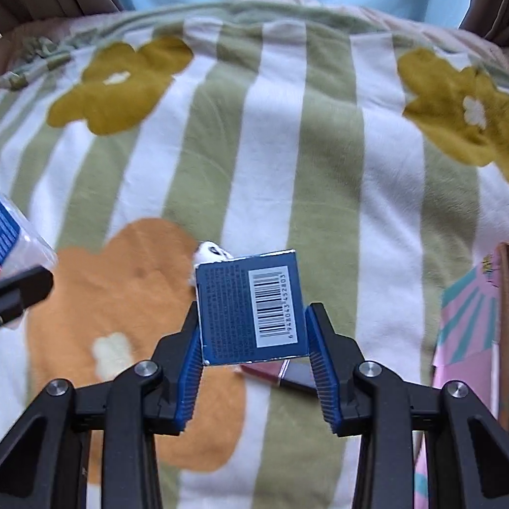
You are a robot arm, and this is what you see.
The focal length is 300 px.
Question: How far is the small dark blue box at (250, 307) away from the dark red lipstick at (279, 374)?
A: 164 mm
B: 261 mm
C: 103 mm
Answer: A

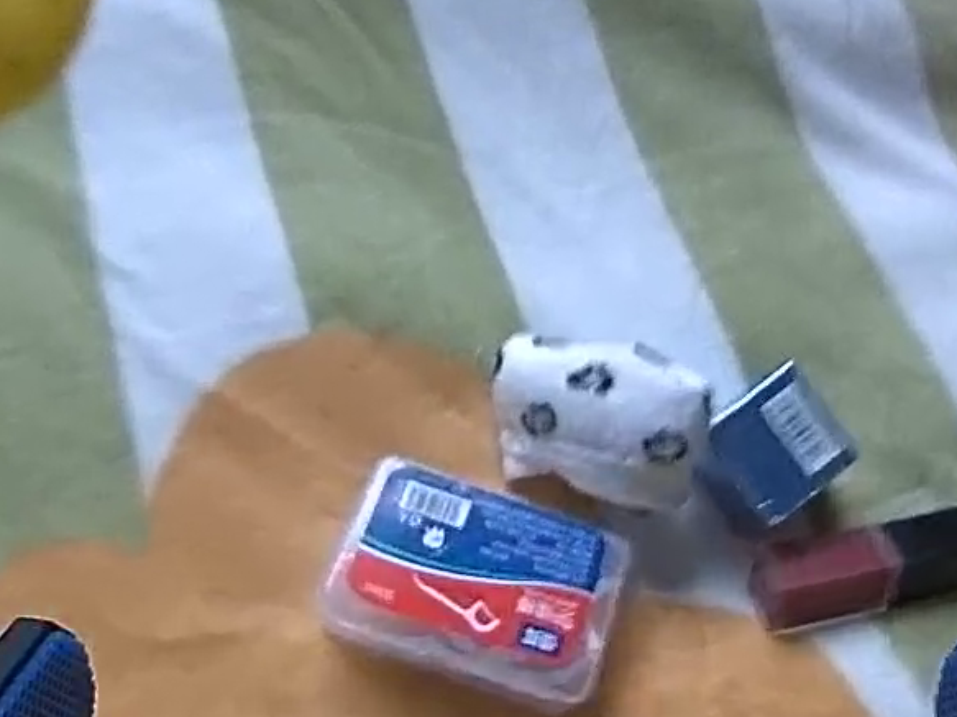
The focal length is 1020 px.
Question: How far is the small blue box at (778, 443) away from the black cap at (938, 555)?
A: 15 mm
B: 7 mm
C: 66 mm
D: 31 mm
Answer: C

